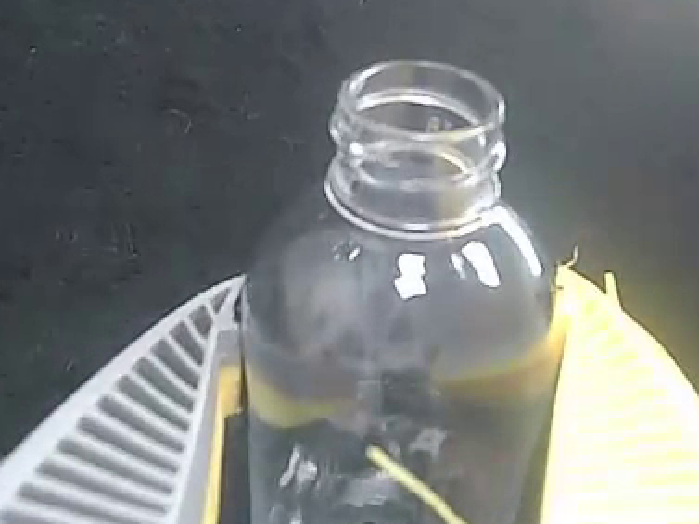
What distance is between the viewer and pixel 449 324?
0.344 ft

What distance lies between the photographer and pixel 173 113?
25.2cm

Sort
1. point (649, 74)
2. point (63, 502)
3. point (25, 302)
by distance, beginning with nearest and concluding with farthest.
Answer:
point (63, 502) → point (25, 302) → point (649, 74)

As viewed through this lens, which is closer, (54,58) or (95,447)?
(95,447)

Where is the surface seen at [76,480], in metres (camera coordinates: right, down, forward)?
(-0.029, 0.023, 0.093)

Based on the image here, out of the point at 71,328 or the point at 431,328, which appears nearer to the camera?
the point at 431,328

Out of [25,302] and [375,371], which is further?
[25,302]

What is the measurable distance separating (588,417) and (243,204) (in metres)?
0.17

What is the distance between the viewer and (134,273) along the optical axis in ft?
0.75

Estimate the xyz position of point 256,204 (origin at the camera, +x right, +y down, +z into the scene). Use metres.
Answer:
(-0.028, -0.017, 0.254)

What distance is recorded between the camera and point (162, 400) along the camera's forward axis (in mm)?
106

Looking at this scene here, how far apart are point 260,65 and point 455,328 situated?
191mm

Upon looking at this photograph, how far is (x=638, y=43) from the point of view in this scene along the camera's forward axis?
40.2 cm

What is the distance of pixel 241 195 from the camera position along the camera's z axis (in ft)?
0.83

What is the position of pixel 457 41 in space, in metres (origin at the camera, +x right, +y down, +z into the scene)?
(0.043, -0.089, 0.333)

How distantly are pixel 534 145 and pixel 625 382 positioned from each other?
234 millimetres

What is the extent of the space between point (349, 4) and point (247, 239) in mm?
114

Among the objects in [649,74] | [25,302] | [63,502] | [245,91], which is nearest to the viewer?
[63,502]

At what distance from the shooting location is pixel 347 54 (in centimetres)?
29.8

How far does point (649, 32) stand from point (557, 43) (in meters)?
0.08

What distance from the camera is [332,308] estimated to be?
0.11 metres

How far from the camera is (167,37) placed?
26.2cm
